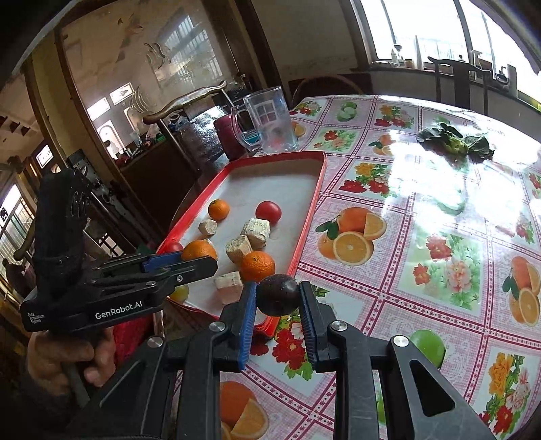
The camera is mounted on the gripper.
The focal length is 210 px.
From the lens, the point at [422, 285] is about 16.0 centimeters away.
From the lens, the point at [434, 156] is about 28.2 centimeters away.
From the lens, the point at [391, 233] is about 21.6 centimeters away.
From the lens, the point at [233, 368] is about 6.3 centimeters away.
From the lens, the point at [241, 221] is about 31.0 centimeters away.
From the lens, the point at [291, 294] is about 11.2 centimeters away.
